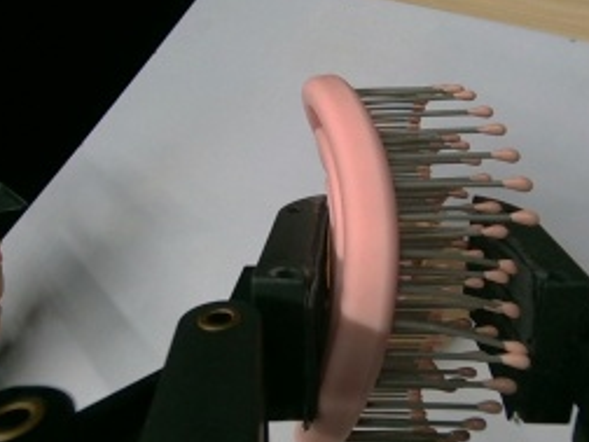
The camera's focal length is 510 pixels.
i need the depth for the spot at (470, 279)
87 millimetres

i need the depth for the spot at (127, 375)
385 millimetres

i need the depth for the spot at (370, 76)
381 millimetres

